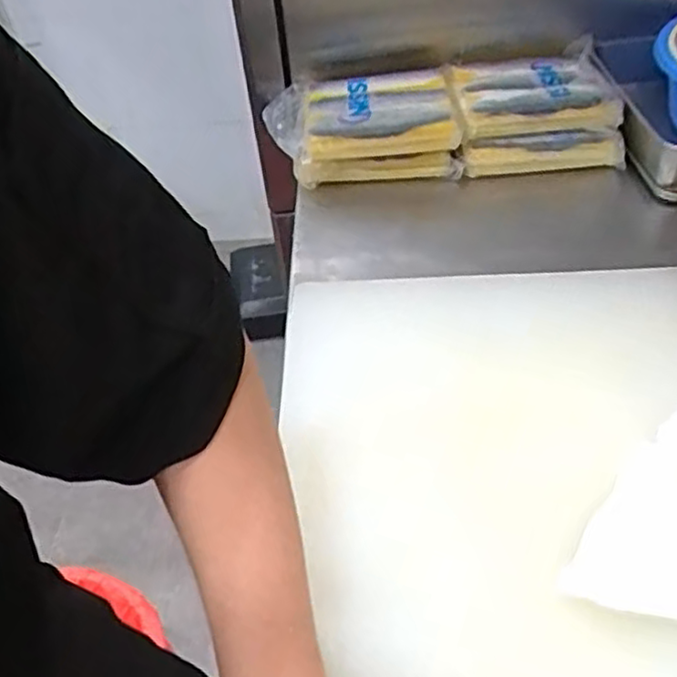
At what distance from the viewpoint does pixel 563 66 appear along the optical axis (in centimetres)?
90.0

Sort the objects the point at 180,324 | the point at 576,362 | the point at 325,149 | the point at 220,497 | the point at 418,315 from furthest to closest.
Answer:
the point at 325,149, the point at 418,315, the point at 576,362, the point at 220,497, the point at 180,324

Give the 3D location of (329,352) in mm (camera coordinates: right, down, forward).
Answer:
(-9, 13, 660)

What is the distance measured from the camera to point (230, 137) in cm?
101.6

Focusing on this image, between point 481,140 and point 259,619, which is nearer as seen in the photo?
point 259,619

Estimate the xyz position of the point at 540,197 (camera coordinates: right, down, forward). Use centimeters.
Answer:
(25.3, -17.6, 86.8)

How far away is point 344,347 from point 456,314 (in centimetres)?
11.0

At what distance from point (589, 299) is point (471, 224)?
0.241m

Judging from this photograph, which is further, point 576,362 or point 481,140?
point 481,140

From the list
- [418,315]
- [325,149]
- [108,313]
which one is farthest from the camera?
[325,149]

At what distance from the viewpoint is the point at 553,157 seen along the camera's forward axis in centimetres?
86.1

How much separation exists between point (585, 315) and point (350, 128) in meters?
0.362

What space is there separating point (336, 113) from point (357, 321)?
11.46 inches

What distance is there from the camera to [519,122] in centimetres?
83.9

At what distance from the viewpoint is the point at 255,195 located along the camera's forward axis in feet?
3.530

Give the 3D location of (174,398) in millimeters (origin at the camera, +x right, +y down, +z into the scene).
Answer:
(-72, 26, 305)

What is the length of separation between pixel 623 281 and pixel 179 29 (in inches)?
27.04

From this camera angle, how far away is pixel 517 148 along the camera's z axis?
2.762ft

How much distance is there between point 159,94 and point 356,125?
445mm

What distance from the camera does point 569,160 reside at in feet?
2.806

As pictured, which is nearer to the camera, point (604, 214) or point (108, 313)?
point (108, 313)

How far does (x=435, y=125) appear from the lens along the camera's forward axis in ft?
2.654

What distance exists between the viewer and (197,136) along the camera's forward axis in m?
1.080
